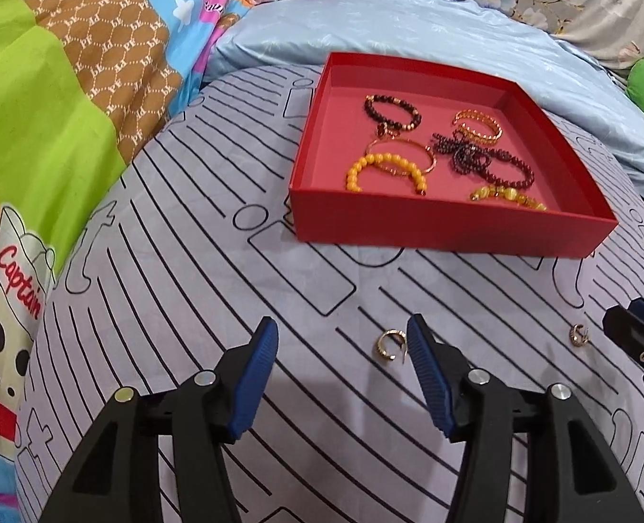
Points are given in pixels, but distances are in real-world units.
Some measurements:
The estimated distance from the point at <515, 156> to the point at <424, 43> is 273 mm.
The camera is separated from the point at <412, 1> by 621 mm.
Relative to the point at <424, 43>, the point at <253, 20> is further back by 83 mm.
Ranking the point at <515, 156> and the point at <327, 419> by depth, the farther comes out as the point at <515, 156>.
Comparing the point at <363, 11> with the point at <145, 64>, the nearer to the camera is the point at <145, 64>.
